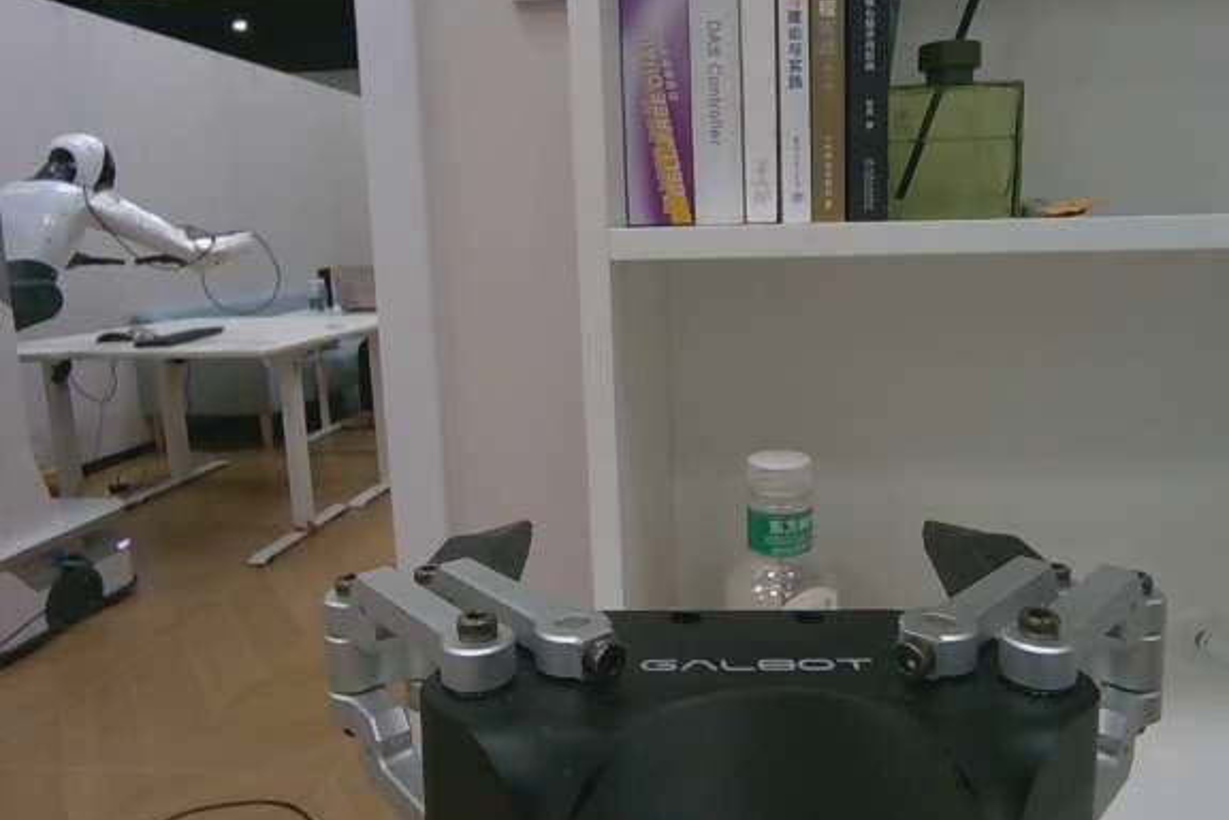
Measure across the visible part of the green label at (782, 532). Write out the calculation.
Actual size ≈ 3.9 cm
Opposite edges: (747, 532), (811, 532)
Size in pixels = 811 − 747 = 64 px
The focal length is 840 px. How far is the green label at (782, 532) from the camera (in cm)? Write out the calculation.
Depth = focal length × actual size ÷ size in pixels = 840 × 3.9 ÷ 64 = 51.2 cm
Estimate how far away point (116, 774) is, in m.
1.731
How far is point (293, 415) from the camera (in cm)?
292.9
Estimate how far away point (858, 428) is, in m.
0.711
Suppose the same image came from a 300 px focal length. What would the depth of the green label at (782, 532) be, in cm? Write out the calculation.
Depth = focal length × actual size ÷ size in pixels = 300 × 3.9 ÷ 64 = 18.3 cm
